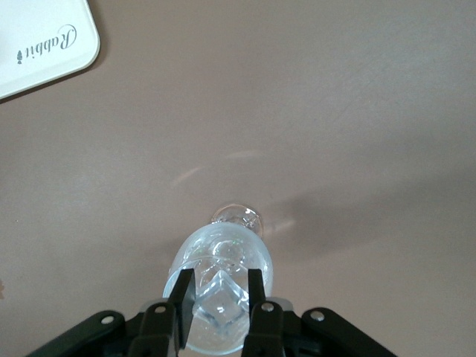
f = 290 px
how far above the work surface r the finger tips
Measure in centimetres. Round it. 21 centimetres.
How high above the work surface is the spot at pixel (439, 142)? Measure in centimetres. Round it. 0 centimetres.
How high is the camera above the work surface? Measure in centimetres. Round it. 36 centimetres.
